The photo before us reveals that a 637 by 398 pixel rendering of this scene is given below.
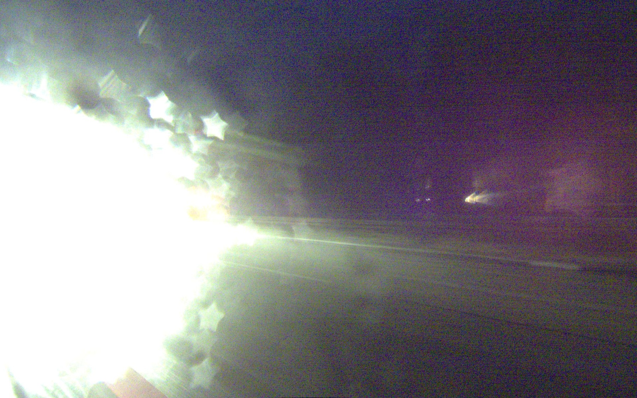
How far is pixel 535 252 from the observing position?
7.87 meters

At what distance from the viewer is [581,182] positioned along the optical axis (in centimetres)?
2453

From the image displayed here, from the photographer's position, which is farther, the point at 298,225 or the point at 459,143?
the point at 459,143

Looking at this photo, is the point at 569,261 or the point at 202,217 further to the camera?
the point at 202,217

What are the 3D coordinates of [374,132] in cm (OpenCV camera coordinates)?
(711, -737, 3845)

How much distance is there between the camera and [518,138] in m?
29.3

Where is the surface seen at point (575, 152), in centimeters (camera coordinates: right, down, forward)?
(2242, -379, 2829)

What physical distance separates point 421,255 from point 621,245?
4.34 metres

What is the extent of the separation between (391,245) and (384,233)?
116 centimetres

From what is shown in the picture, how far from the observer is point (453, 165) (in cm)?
3484

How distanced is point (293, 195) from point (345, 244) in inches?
1301

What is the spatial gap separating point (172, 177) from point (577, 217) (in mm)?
70194

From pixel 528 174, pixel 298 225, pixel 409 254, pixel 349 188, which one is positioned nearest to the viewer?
pixel 409 254

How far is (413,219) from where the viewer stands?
11.8 meters

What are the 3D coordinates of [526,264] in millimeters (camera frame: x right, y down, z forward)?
(4984, 1509, 7756)

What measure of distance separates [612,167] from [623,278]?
86.0ft

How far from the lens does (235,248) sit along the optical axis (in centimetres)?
1068

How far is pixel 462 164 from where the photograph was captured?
30017 mm

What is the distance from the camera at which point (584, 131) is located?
30.7 m

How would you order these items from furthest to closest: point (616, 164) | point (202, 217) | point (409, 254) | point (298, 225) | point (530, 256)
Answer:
point (616, 164) > point (202, 217) > point (298, 225) > point (409, 254) > point (530, 256)

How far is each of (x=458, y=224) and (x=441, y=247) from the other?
2.72 ft

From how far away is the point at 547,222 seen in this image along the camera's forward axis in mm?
7924

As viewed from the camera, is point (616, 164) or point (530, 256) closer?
point (530, 256)
